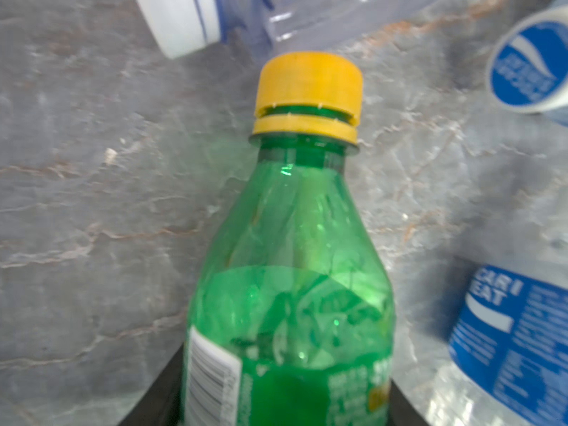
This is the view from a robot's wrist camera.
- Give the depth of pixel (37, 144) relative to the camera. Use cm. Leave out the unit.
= 8.3
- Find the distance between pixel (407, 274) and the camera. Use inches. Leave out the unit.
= 5.0
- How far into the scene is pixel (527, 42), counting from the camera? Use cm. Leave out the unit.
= 8.6
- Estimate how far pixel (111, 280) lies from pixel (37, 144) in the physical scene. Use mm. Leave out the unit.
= 56
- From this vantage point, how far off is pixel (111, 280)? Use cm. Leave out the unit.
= 9.5
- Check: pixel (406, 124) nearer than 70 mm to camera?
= no
